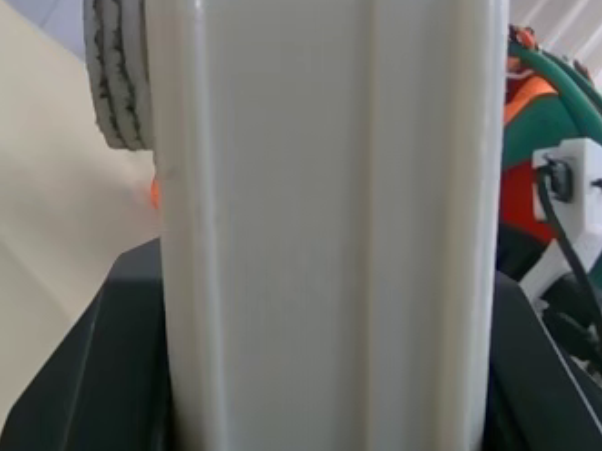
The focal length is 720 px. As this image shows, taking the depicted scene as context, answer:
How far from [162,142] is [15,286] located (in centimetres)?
29.2

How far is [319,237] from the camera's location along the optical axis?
2.35 inches

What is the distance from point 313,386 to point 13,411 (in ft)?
0.08

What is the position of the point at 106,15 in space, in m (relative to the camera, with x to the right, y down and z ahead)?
(-0.019, -0.020, 0.067)

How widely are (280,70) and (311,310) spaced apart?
2.0 cm

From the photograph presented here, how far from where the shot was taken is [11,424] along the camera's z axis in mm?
58

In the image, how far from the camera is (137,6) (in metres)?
0.07

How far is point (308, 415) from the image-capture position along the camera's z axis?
0.198 ft

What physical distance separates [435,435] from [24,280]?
12.06 inches

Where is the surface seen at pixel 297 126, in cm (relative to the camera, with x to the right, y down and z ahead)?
(0.0, -0.8, 6.0)

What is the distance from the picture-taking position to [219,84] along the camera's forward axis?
0.193 ft

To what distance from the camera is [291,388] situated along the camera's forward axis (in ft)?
0.20

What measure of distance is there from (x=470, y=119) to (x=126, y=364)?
1.42 inches

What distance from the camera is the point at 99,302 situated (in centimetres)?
7.2

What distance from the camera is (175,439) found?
62mm

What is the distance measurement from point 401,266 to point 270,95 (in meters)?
0.02

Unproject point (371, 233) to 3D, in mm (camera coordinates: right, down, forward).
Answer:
(6, 1, 60)

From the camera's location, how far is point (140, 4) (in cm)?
6.6
